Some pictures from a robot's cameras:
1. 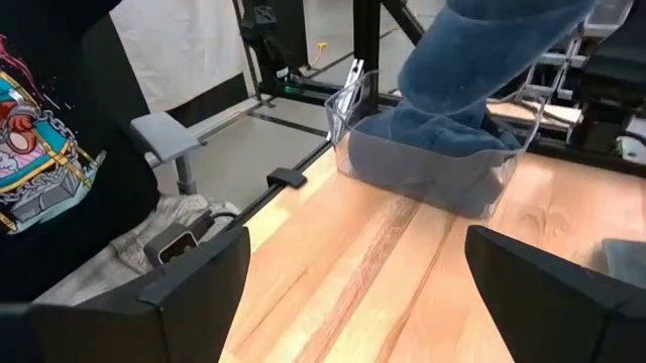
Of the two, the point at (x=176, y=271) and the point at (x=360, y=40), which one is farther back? the point at (x=360, y=40)
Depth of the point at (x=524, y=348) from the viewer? It's 0.078 m away.
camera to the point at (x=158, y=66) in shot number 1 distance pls Close to 2.156 m.
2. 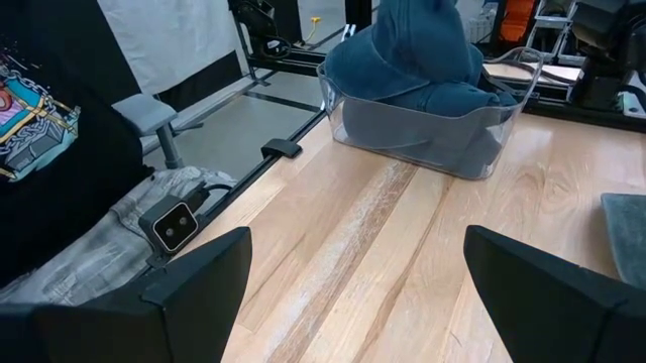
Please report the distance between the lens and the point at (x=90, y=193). It's 0.620 m away.
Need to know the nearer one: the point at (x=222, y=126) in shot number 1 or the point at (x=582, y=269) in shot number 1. The point at (x=582, y=269) in shot number 1 is nearer.
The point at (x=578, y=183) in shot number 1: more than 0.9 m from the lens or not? no
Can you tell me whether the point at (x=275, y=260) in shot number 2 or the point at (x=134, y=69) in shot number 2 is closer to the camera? The point at (x=275, y=260) in shot number 2 is nearer the lens.
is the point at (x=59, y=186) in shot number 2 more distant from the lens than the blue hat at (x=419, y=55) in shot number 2 yes
